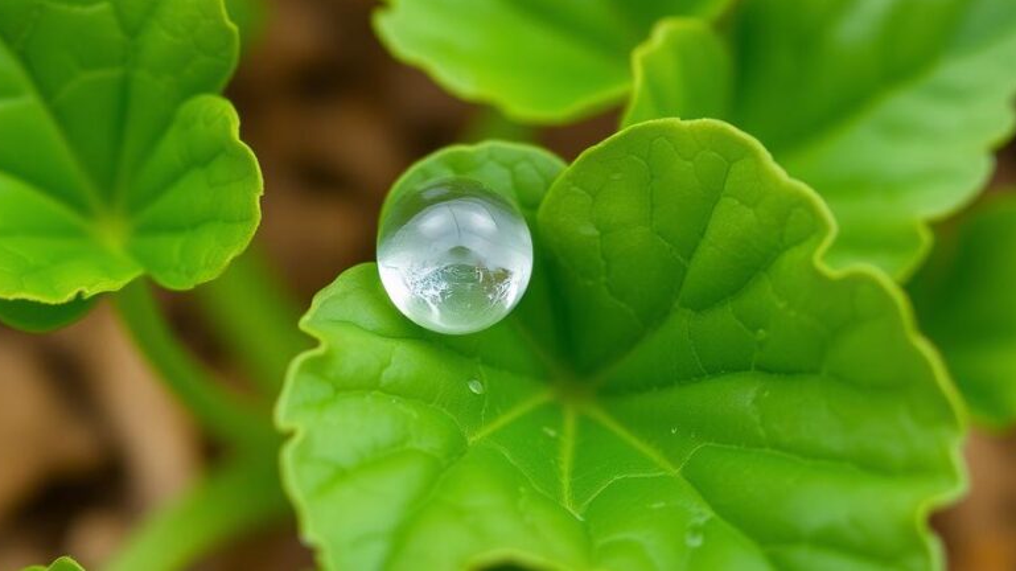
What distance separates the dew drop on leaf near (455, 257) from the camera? Estimated at 4.5 inches.
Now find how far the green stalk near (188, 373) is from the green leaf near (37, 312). About 1.1 inches, straight-line.
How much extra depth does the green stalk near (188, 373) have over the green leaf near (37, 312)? Something like 1.0 inches.
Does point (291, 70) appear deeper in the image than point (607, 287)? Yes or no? yes
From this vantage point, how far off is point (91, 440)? The depth is 7.1 inches.
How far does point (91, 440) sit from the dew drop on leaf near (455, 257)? Roughly 2.9 inches.
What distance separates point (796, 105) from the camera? Somewhere near 5.8 inches.
